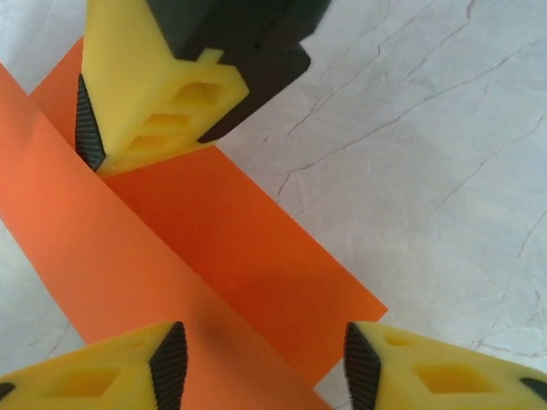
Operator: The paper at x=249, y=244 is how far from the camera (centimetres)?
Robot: about 15 cm
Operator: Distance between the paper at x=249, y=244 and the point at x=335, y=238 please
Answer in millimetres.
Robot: about 33 mm
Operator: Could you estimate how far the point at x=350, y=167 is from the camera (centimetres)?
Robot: about 15 cm
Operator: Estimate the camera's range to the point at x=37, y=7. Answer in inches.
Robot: about 8 in
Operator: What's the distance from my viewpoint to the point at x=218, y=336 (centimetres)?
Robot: about 10 cm
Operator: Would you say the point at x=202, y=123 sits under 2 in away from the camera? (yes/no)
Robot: no
